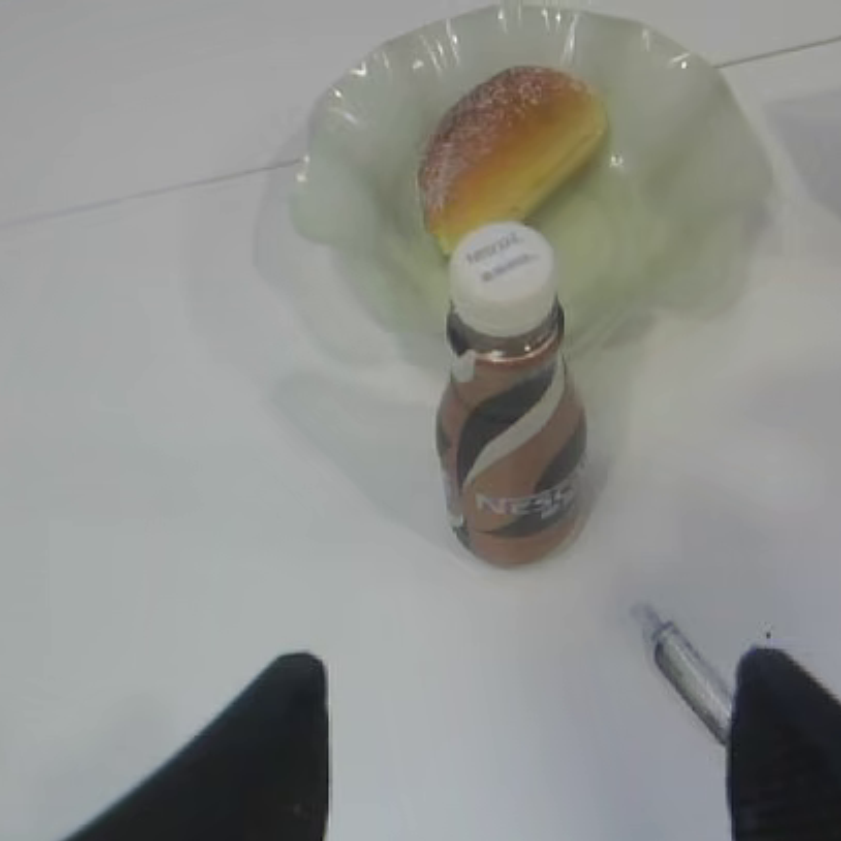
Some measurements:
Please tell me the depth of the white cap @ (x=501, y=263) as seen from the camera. 30cm.
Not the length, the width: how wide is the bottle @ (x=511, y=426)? 5cm.
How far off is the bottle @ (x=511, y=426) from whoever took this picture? 34cm.
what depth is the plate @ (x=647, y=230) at 52cm.
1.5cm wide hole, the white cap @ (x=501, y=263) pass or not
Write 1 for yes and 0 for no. 0
